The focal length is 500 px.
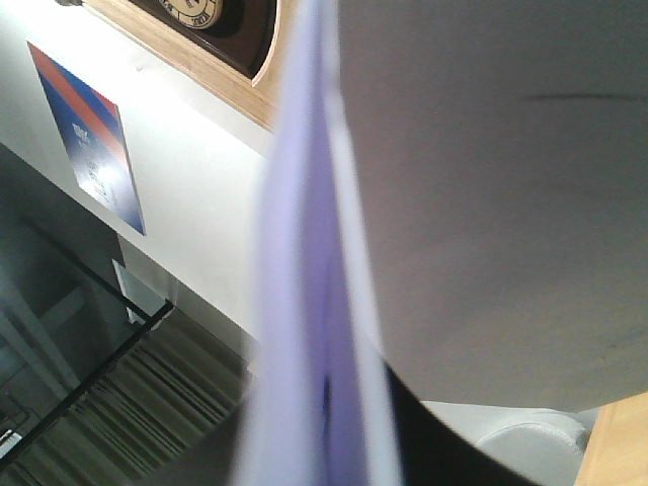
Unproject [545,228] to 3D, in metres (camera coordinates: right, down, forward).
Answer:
(0.126, 0.002, 0.291)

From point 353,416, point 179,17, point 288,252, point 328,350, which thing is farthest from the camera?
point 179,17

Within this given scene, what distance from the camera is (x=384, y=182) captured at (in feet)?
0.926

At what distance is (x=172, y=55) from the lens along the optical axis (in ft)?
3.138

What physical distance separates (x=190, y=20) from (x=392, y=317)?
27.35 inches

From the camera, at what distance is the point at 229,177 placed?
1.096 metres

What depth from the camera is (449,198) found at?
28.2 cm

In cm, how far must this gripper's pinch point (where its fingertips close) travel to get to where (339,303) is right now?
1.2

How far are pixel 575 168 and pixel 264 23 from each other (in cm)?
61.8

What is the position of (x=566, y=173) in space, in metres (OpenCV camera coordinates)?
(0.127, -0.027, 0.269)

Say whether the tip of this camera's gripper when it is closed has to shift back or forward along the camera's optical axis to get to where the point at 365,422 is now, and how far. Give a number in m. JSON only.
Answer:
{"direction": "back", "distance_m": 0.046}

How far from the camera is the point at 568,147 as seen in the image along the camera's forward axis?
10.30 inches

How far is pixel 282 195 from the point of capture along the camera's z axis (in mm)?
185

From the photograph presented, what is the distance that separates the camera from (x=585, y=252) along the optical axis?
0.298m

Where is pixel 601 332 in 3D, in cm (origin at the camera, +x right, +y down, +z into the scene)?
(20.2, 7.8, 37.2)

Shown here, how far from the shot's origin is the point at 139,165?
1319 millimetres

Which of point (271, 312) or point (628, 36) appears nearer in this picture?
point (271, 312)

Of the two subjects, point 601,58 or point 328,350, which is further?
point 601,58

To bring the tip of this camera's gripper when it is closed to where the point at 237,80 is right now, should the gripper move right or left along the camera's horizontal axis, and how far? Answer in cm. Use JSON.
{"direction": "left", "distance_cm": 15.4}

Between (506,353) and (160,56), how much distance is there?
0.858 metres

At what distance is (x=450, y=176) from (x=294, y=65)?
0.438ft

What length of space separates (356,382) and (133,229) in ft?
5.492

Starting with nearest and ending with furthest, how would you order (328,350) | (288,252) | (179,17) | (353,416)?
(353,416) < (328,350) < (288,252) < (179,17)

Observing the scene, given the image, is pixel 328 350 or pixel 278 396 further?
pixel 328 350

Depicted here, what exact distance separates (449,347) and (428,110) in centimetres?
19.7

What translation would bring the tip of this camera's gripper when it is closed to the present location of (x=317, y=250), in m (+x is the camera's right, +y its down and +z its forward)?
(-0.002, -0.023, 0.015)

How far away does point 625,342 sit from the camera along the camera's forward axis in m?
0.383
